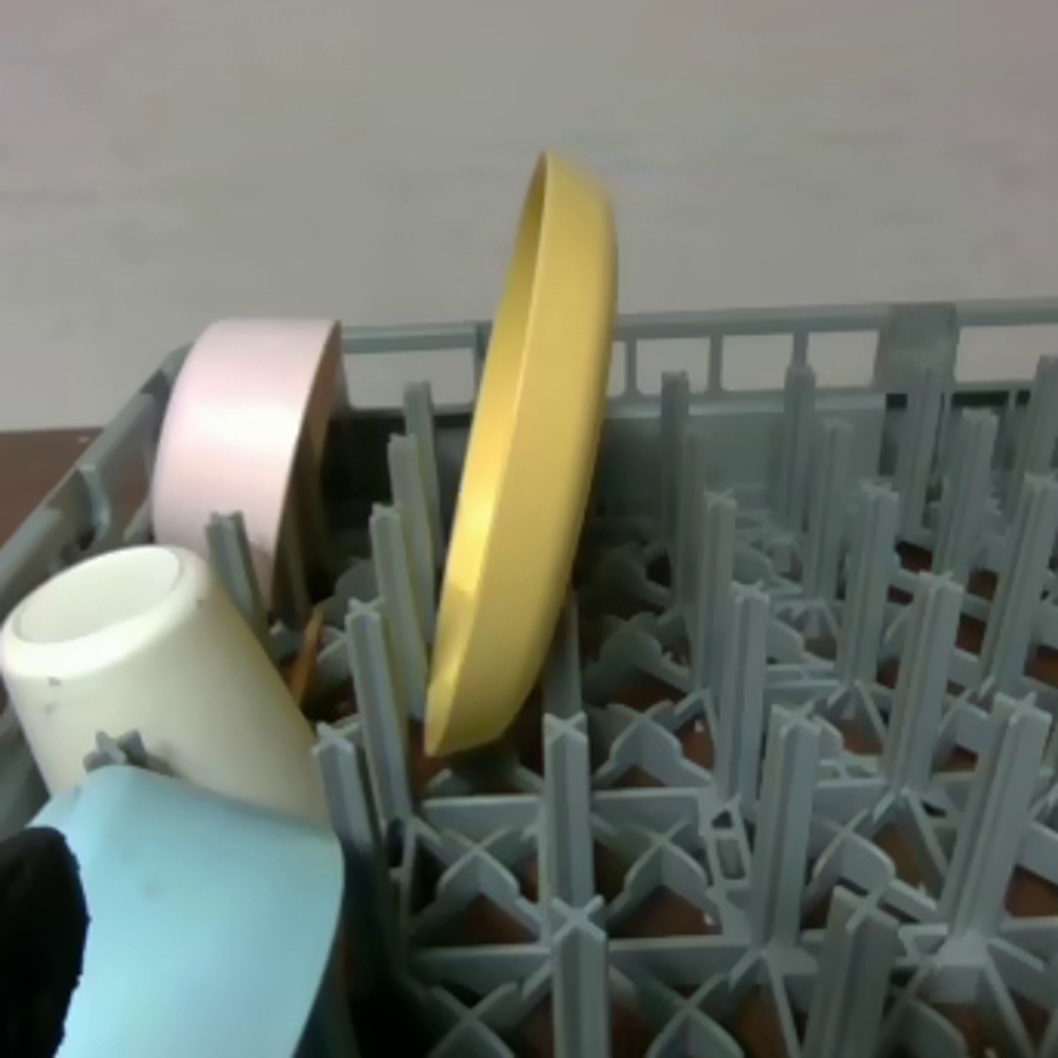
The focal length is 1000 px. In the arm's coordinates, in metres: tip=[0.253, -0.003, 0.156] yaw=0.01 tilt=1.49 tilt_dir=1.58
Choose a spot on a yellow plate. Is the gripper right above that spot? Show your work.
Yellow plate: at (539, 404)
Going straight down, the gripper lands: below the image
Gap right in the image ≈ -0.004 m
Gap up in the image ≈ 0.143 m
Image right, in the arm's axes = (cos(yaw), sin(yaw)) = (cos(0.01), sin(0.01)) = (1.000, 0.010)
Image up, in the arm's axes = (-sin(yaw), cos(yaw)) = (-0.010, 1.000)
Move = gap right · image right + gap up · image up = -0.004 · (1.000, 0.010) + 0.143 · (-0.010, 1.000) = (-0.005, 0.143) m
Goal = tip + move = (0.253, -0.003) + (-0.005, 0.143) = (0.248, 0.140) m
Length of the move = √((-0.005)² + 0.143²) = 0.143 m
Lined up (within 0.02 m)? 0.143 ≥ 0.02, so no
